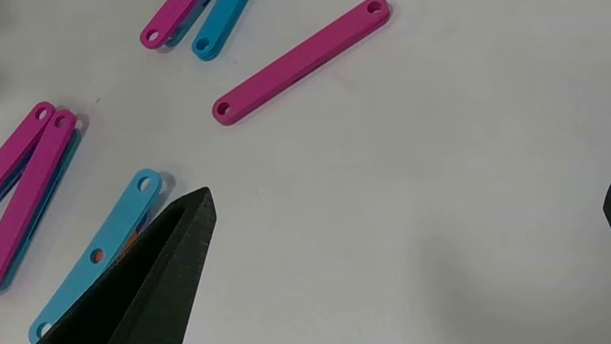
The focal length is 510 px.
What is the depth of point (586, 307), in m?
0.237
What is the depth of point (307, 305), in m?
0.270
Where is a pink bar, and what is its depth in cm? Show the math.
Location: (358, 23)
Opposite edges: (215, 118), (387, 3)
Apparent span = √((387 - 215)² + (118 - 3)²) = 207 px
Actual span ≈ 12.8 cm
Distance from the camera = focal length · actual span / apparent span = 510 · 12.8 / 207 = 31.5 cm
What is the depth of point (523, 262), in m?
0.251
